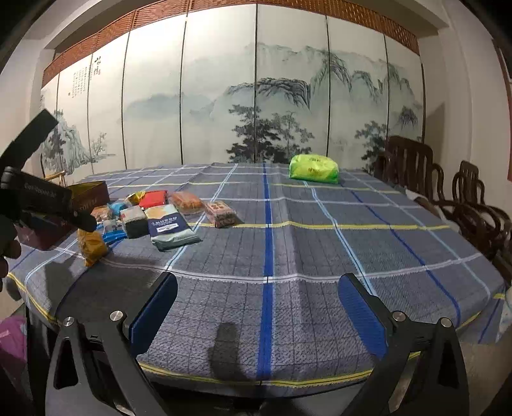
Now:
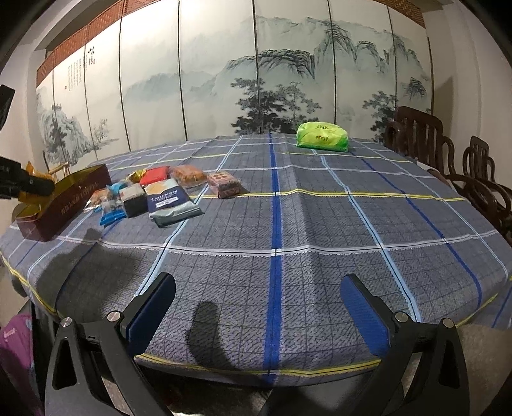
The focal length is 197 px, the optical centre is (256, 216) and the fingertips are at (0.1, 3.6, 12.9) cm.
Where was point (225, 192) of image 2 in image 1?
[222, 222]
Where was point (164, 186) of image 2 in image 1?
[163, 211]
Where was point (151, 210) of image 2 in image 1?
[153, 234]
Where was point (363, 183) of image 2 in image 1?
[350, 215]
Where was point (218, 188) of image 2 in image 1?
[216, 218]
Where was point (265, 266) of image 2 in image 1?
[258, 291]
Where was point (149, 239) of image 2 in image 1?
[150, 261]
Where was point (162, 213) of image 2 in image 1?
[163, 238]
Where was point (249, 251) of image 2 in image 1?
[243, 277]
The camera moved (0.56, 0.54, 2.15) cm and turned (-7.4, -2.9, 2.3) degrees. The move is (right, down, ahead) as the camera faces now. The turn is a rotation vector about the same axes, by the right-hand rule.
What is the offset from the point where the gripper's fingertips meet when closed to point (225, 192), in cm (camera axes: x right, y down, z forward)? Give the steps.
Same point in image 1: (222, 222)
Lens distortion: small
Without the rotation = (222, 222) rotated by (7.4, 2.9, -2.3) degrees = (232, 198)
Disparity in x = 232 − 225 = 7 px, too small to triangulate
Depth by eye ≈ 25.2 cm
Right of the camera = (x − centre x) × depth / focal length = (225 − 256) × 25.2 / 197 = -4.0 cm
Down from the camera = (y − centre y) × depth / focal length = (192 − 216) × 25.2 / 197 = -3.1 cm
From the fingertips = (right, down, depth) − fingertips = (-4.0, -3.1, 25.2) − (0.1, 3.6, 12.9) = (-4.1, -6.7, 12.3) cm
Between the fingers? no
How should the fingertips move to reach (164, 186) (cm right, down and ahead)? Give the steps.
Same point in image 1: (163, 211)
Lens distortion: small
Without the rotation = (163, 211) rotated by (7.4, 2.9, -2.3) degrees = (173, 189)
Disparity in x = 173 − 164 = 9 px, too small to triangulate
Depth by eye ≈ 26.7 cm
Right of the camera ≈ -13.8 cm
Down from the camera ≈ -4.5 cm
From the fingertips = (right, down, depth) − fingertips = (-13.8, -4.5, 26.7) − (0.1, 3.6, 12.9) = (-13.9, -8.1, 13.8) cm
Between the fingers? no
